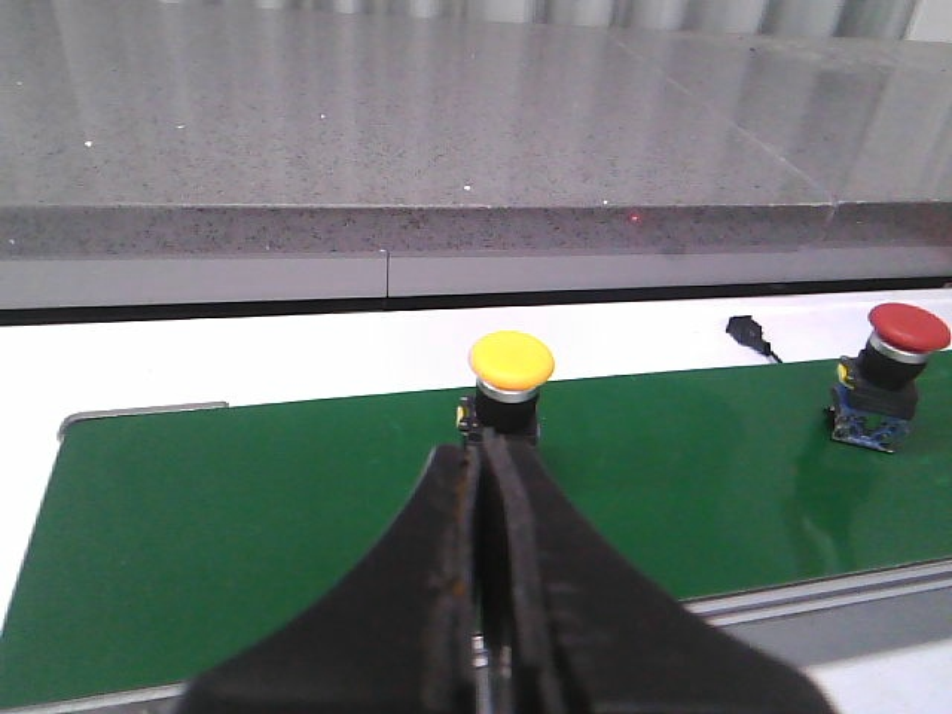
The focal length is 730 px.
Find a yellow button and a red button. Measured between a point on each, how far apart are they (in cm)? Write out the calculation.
Yellow button: pixel (510, 360), depth ~ 33.4 cm
Red button: pixel (911, 327), depth ~ 36.6 cm
Offset in the image plane ~ 20.1 cm
Depth offset = 36.6 - 33.4 = 3.2 cm
Total distance = sqrt(offset in the image plane**2 + depth offset**2) = sqrt(20.1**2 + 3.2**2) = 20.4 cm
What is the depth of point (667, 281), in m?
0.65
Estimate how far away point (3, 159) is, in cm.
55.0
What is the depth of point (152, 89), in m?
0.71
